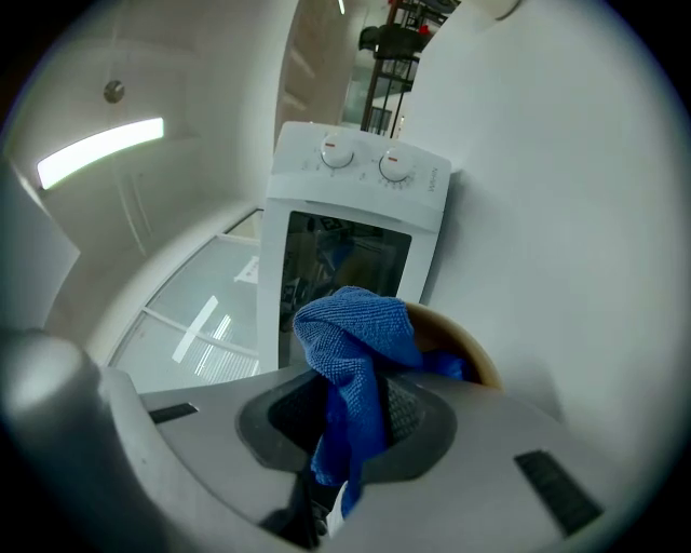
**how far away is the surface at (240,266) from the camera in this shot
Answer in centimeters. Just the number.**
128.7

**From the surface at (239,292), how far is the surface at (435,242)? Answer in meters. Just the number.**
1.318

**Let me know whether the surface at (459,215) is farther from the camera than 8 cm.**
yep

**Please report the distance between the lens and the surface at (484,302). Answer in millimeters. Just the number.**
132

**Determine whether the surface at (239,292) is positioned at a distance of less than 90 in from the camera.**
yep

